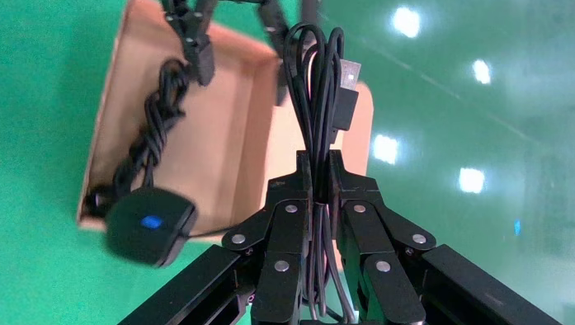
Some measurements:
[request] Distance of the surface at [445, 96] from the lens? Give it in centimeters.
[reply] Roughly 75.1 cm.
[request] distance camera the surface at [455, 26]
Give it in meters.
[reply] Somewhere near 0.785 m.
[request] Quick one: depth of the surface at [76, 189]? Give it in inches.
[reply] It's roughly 14.9 in from the lens.
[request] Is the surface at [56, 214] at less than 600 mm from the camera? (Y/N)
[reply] Y
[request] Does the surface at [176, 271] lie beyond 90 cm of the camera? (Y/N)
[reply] N
